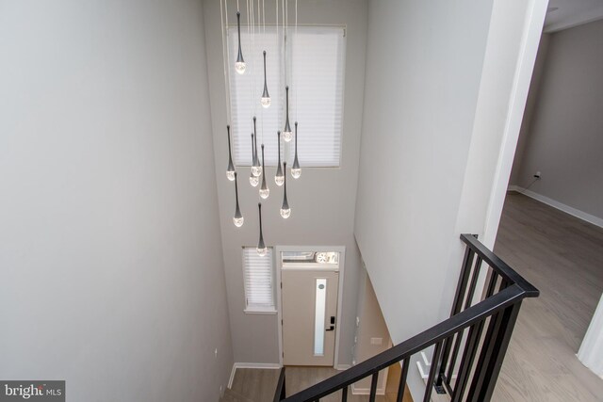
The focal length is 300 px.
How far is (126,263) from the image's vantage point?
2096 mm

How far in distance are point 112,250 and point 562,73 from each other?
574 cm

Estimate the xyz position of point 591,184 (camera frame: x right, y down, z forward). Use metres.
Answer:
(3.54, -0.21, 3.70)

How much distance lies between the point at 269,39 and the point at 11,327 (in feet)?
12.4

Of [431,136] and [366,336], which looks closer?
[431,136]

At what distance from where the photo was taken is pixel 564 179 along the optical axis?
404 centimetres

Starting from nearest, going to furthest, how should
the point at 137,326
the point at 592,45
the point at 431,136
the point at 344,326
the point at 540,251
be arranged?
the point at 431,136
the point at 137,326
the point at 540,251
the point at 592,45
the point at 344,326

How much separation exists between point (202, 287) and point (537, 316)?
11.0 ft

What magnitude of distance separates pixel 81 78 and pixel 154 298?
1707 millimetres

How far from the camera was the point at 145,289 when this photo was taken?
7.75ft

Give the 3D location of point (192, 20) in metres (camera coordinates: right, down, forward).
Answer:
(-1.20, -2.00, 3.35)

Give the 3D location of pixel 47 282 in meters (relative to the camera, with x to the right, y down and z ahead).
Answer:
(-1.23, 0.40, 1.46)

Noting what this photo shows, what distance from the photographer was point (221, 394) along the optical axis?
459cm

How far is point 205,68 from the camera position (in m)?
3.82

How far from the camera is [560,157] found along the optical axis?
4152 millimetres

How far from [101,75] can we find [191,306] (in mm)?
2487

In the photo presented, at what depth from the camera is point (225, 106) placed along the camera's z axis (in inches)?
160

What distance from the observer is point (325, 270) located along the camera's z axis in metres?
4.96

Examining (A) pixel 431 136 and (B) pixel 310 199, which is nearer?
(A) pixel 431 136

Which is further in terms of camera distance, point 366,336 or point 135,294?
point 366,336

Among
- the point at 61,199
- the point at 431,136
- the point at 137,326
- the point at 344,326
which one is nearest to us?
the point at 61,199

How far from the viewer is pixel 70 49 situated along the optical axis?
1.58 m

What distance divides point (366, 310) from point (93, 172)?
3.98 metres
